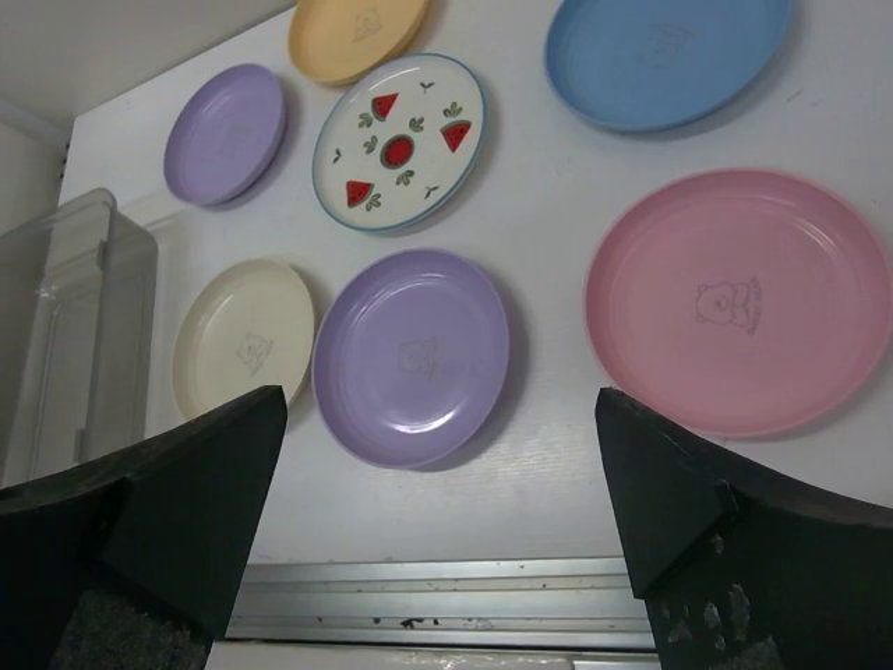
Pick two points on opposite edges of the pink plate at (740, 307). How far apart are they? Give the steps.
True span ≈ 19.7 cm
Edges: (739, 170), (739, 436)
Apparent span = 436 − 170 = 266 px
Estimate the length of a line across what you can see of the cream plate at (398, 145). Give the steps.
True span ≈ 20.9 cm
Edges: (329, 213), (470, 72)
Apparent span = √((470 − 329)² + (213 − 72)²) = 199 px
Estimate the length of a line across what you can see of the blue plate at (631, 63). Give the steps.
True span ≈ 18.2 cm
Edges: (546, 65), (765, 65)
Apparent span = 765 − 546 = 219 px
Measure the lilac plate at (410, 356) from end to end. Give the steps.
True span ≈ 19.8 cm
Edges: (410, 250), (410, 468)
Apparent span = 468 − 250 = 218 px
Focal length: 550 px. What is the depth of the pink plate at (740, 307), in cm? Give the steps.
Distance from the camera = focal length × true span ÷ apparent span = 550 × 19.7 ÷ 266 = 40.7 cm
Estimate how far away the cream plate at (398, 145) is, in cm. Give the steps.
Distance from the camera = focal length × true span ÷ apparent span = 550 × 20.9 ÷ 199 = 57.8 cm
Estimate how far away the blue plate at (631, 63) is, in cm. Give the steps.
Distance from the camera = focal length × true span ÷ apparent span = 550 × 18.2 ÷ 219 = 45.7 cm
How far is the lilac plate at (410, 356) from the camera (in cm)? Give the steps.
Distance from the camera = focal length × true span ÷ apparent span = 550 × 19.8 ÷ 218 = 50.0 cm
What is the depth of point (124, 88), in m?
0.856
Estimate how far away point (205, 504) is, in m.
0.105
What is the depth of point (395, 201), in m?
0.561
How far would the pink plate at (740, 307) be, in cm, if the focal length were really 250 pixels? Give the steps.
Distance from the camera = focal length × true span ÷ apparent span = 250 × 19.7 ÷ 266 = 18.5 cm
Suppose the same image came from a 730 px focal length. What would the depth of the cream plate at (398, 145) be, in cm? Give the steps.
Distance from the camera = focal length × true span ÷ apparent span = 730 × 20.9 ÷ 199 = 76.7 cm
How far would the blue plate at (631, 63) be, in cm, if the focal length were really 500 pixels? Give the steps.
Distance from the camera = focal length × true span ÷ apparent span = 500 × 18.2 ÷ 219 = 41.6 cm
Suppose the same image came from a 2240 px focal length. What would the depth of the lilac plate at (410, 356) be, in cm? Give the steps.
Distance from the camera = focal length × true span ÷ apparent span = 2240 × 19.8 ÷ 218 = 203.4 cm
